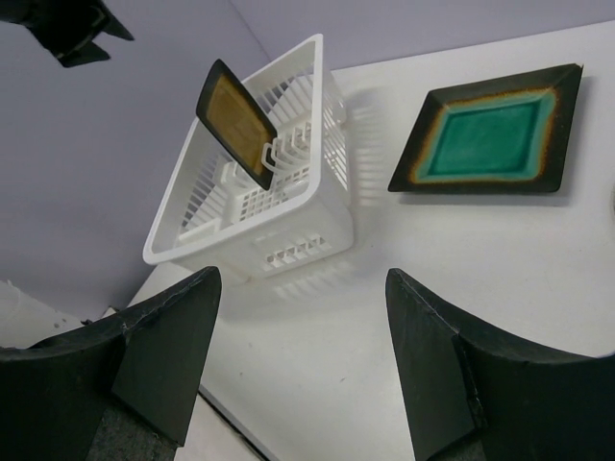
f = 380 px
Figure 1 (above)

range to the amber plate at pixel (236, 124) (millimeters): 658
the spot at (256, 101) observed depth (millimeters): 767
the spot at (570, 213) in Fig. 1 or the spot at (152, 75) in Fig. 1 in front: spot at (570, 213) in Fig. 1
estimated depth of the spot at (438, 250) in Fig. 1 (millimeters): 453
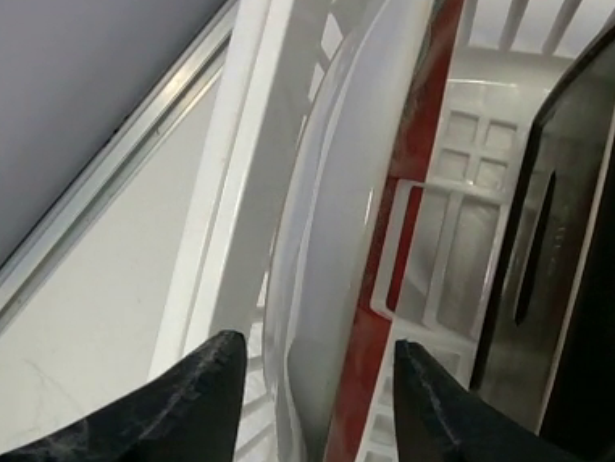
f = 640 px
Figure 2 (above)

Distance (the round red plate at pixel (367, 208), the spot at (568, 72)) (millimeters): 132
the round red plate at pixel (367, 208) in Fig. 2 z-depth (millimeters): 117
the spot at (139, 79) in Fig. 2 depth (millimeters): 387
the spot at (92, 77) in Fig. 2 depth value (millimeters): 357
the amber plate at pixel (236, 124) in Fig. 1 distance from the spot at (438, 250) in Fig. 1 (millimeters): 410
